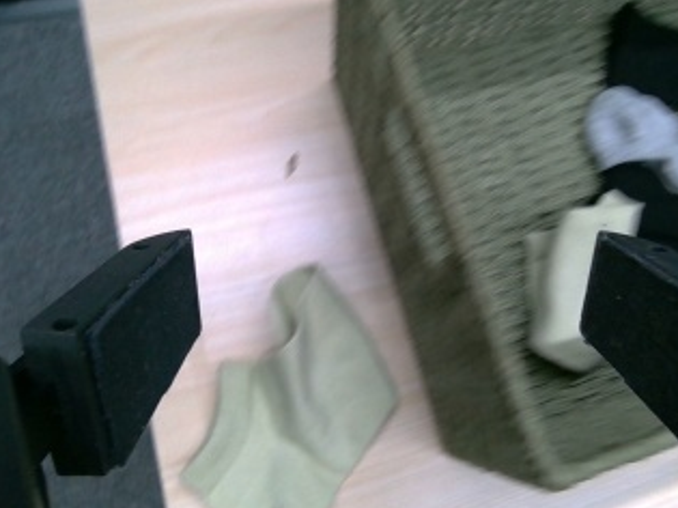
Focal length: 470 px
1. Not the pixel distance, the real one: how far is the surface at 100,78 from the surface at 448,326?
about 11.0 inches
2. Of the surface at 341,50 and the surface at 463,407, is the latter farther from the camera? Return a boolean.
false
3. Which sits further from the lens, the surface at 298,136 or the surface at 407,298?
the surface at 298,136
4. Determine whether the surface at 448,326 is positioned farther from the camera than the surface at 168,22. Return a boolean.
false
